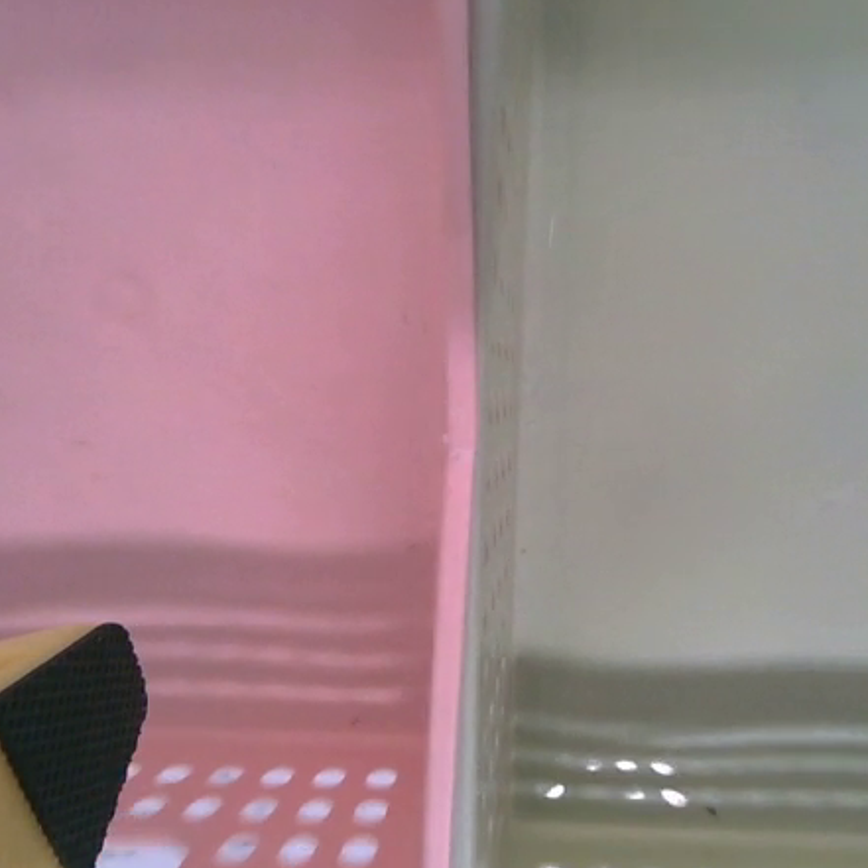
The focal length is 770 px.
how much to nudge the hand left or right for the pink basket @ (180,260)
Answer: 0.100 m to the left
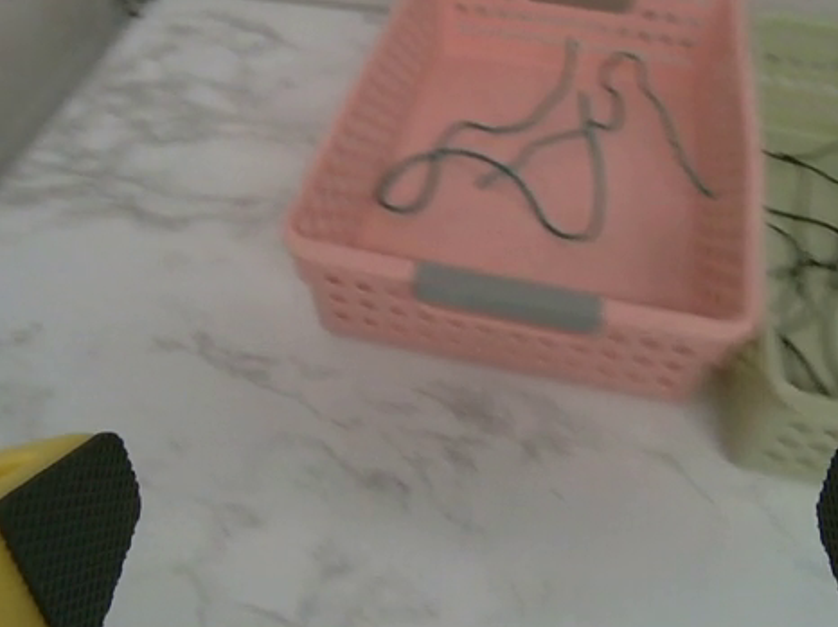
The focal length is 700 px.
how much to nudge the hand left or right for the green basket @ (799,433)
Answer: 0.133 m to the right
